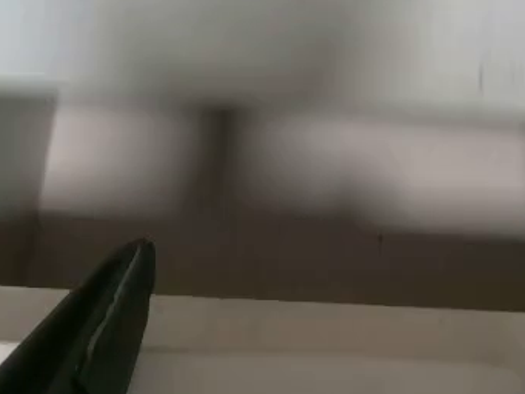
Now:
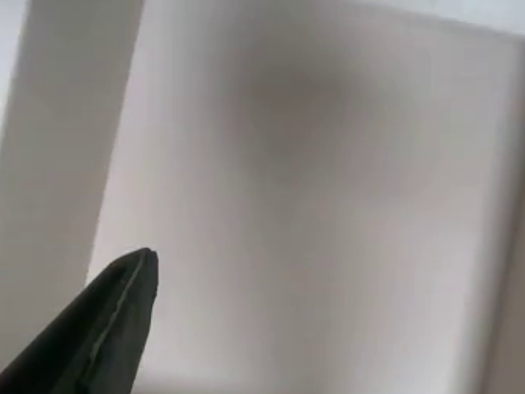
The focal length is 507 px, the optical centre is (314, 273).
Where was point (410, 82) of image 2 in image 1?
[406, 177]
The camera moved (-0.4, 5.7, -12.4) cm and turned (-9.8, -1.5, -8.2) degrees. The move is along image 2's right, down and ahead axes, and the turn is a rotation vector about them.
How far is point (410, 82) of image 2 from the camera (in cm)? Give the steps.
Same point in image 1: (406, 177)
Lens distortion: small
Without the rotation = (406, 177) rotated by (9.8, 1.5, 8.2) degrees = (444, 99)
Disparity in x = 444 - 410 = 34 px
Pixels from centre = 444 - 314 = 130 px
Depth = (focal length × move right - pixels from centre × move ahead) / disparity = (507 × (-0.4) - 130 × (-12.4)) / 34 = (-202.8 - (-1612)) / 34 = 1409.2 / 34 = 41.4 cm
